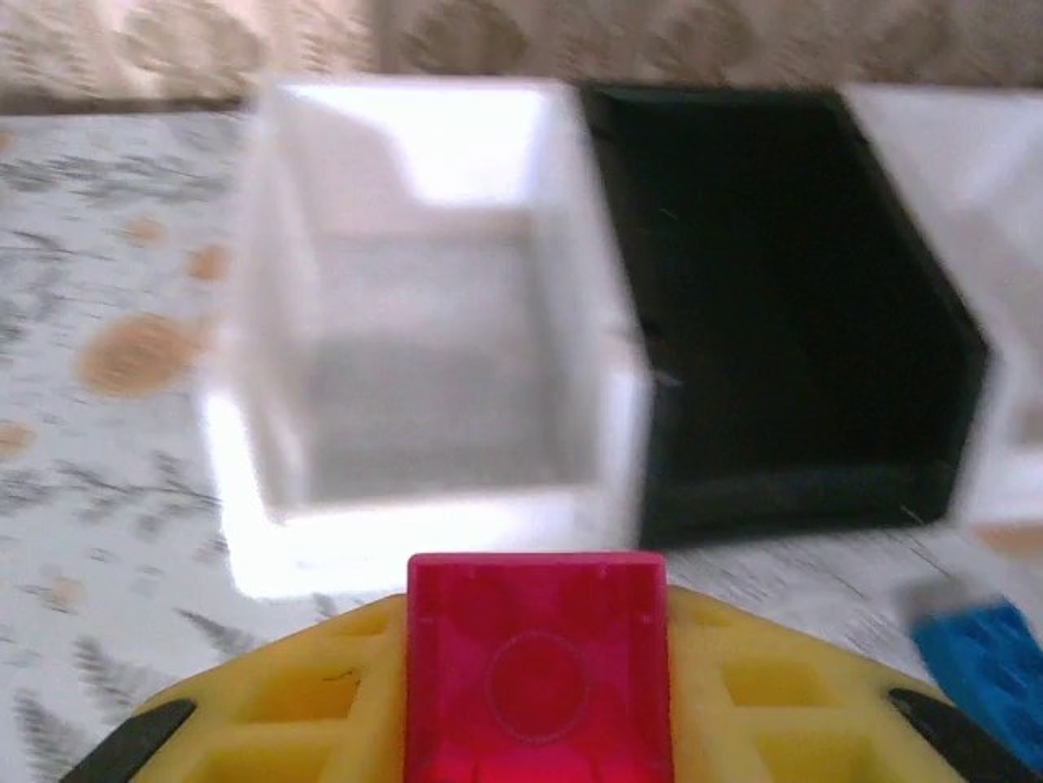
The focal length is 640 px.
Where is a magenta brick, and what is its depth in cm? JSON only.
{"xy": [536, 669], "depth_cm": 7.2}
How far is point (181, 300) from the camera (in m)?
0.273
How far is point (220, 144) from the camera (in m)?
0.325
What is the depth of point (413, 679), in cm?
7.0
